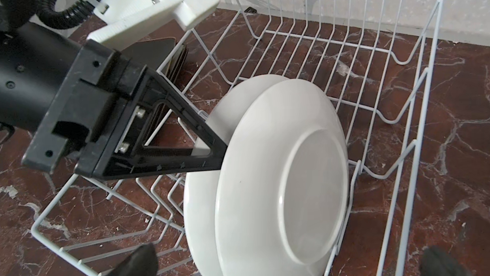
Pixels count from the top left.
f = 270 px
Prompt: Are the gripper fingertips closer than 0.04 m to the round white plate at column 282, row 181?
Response: Nope.

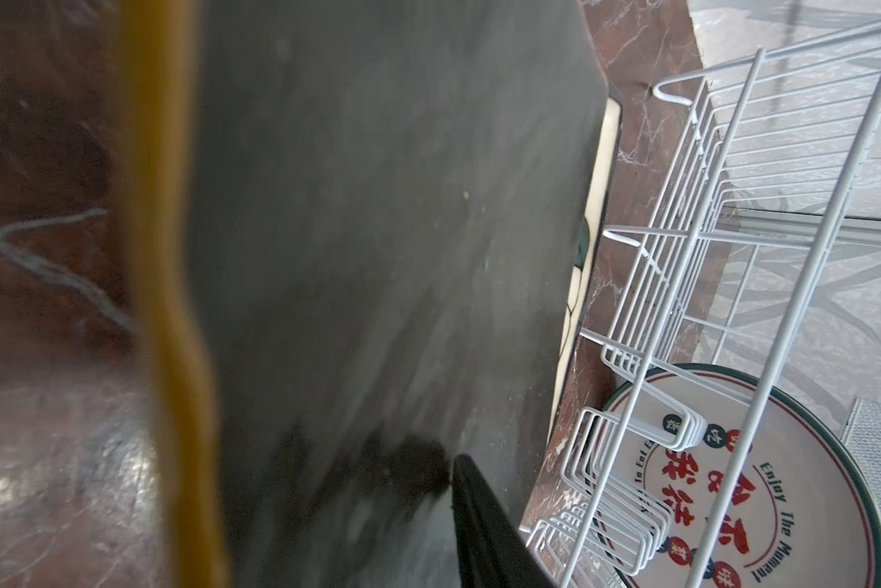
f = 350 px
Prompt: Are the gripper fingertips closer than 0.2 m to the round plate at column 802, row 530?
Response: Nope.

